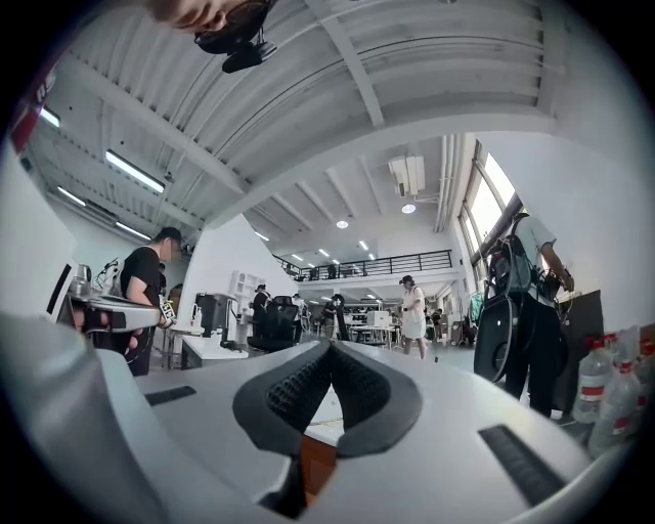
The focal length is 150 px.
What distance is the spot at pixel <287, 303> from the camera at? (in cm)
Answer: 252.9cm.
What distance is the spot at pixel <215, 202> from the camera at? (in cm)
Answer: 246.8cm.
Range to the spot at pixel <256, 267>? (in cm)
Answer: 484.9cm.
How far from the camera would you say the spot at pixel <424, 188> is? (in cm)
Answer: 531.3cm.
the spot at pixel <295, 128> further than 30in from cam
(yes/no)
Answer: Yes.
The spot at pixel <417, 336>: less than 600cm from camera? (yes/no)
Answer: Yes.
